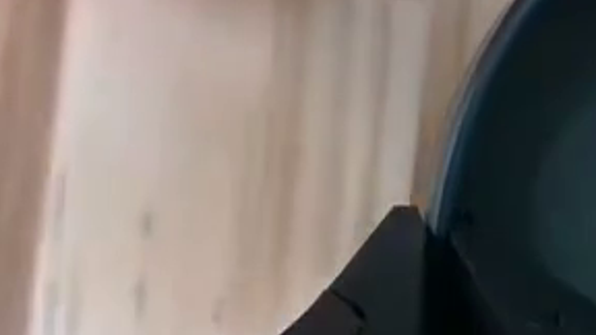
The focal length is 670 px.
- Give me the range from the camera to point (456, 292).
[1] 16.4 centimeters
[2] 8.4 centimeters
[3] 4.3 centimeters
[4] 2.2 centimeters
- [2] 8.4 centimeters
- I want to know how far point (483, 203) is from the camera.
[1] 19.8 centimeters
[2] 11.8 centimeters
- [2] 11.8 centimeters
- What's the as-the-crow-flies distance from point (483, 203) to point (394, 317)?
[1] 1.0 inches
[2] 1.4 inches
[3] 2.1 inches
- [3] 2.1 inches
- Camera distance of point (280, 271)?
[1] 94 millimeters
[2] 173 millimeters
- [2] 173 millimeters
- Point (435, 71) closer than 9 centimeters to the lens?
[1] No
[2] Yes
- [1] No
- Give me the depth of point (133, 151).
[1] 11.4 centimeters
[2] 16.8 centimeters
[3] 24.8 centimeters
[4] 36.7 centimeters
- [2] 16.8 centimeters
